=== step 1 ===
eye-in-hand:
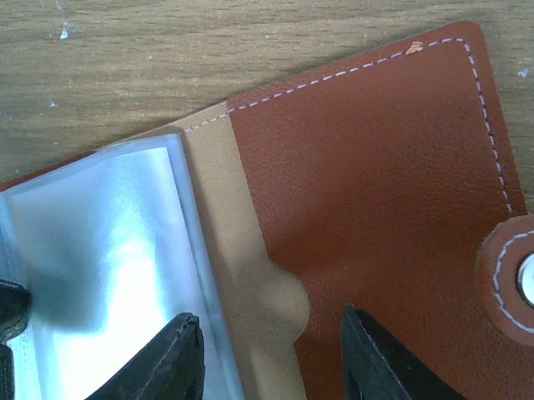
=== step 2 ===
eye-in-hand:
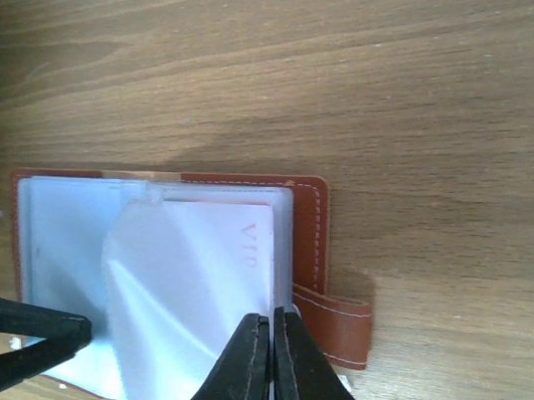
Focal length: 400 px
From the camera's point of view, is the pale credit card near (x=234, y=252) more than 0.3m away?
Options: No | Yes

No

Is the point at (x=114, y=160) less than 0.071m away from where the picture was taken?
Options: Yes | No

No

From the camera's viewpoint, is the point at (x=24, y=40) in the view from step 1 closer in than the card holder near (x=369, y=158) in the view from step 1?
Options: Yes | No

No

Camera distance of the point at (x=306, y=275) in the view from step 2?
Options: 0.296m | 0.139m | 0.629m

0.139m

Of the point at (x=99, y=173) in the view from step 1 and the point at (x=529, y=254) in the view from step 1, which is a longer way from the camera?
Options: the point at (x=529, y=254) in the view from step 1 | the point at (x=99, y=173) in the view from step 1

the point at (x=99, y=173) in the view from step 1

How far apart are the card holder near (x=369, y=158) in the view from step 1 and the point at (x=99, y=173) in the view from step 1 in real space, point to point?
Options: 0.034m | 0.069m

0.069m

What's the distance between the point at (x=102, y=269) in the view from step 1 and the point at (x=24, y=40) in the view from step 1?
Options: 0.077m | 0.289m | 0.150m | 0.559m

0.077m

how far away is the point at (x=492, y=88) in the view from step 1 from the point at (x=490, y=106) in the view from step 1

0.004m

